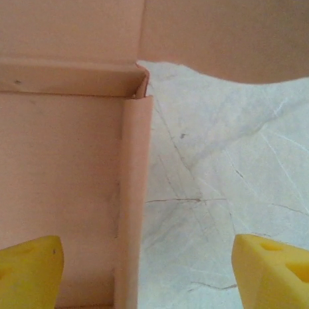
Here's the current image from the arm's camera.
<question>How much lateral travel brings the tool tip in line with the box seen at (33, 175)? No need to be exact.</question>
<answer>About 0.05 m to the left.</answer>
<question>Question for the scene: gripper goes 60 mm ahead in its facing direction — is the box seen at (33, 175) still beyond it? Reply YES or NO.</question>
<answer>NO</answer>
